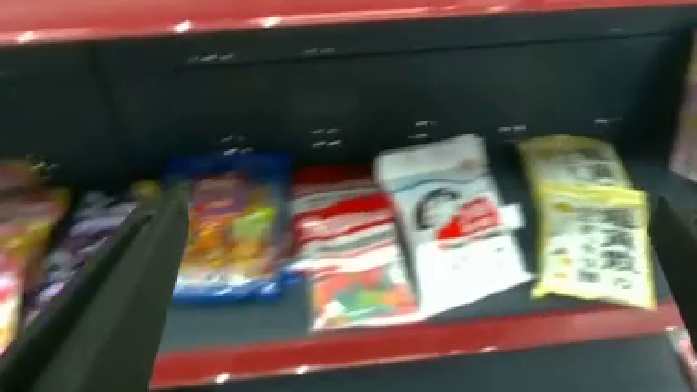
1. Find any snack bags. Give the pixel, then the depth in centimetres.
434,240, 70.5 centimetres
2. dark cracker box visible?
No
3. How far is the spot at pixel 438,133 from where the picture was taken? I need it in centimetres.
Around 85.5 centimetres
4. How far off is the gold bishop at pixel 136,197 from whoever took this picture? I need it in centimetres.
Gold bishop not found
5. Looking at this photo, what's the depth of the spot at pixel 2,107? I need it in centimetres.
Around 78.4 centimetres
